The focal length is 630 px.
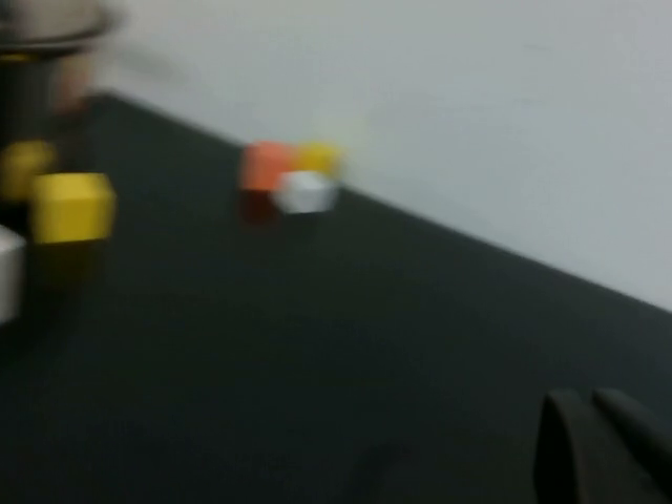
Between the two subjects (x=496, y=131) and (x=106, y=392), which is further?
(x=496, y=131)

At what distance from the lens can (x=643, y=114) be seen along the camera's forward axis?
0.59 meters

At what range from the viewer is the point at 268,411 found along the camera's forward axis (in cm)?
39.3

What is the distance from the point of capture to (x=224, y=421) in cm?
37.7

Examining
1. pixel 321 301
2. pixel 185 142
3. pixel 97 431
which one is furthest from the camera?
pixel 185 142

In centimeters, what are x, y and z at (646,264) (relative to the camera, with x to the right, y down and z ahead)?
(33.0, 0.5, 66.0)

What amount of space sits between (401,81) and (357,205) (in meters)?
0.13

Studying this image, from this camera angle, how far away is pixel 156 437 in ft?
1.17

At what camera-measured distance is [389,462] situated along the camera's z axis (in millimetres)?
384

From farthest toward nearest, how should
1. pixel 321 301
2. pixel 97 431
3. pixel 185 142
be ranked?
1. pixel 185 142
2. pixel 321 301
3. pixel 97 431

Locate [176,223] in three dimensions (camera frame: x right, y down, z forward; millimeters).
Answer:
(-129, -31, 543)

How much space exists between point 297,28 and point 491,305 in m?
0.34

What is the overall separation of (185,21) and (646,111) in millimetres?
481

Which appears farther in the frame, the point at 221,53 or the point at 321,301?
the point at 221,53

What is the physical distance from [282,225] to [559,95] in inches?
11.47

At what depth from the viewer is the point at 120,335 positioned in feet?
1.37

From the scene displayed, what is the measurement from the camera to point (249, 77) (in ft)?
2.32

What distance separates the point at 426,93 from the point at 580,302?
26.0 centimetres

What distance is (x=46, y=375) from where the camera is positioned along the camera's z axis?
375 mm

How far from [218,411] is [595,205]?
453 millimetres

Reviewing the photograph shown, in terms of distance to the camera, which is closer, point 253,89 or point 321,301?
point 321,301

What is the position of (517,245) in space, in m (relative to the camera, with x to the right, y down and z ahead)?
(0.208, -0.015, 0.693)

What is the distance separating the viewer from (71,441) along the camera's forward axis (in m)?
0.34
